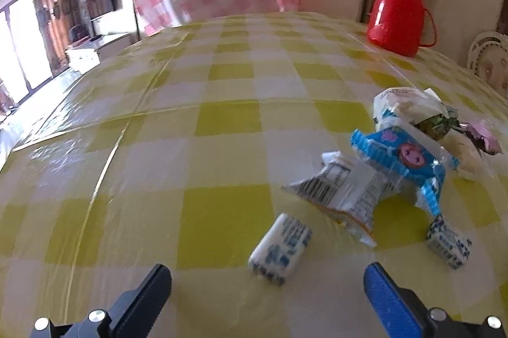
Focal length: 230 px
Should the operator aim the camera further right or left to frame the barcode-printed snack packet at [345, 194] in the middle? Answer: Right
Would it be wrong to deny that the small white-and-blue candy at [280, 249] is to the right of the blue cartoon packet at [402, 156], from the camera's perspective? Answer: No
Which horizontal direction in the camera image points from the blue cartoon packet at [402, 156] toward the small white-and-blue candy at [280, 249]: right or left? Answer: Left
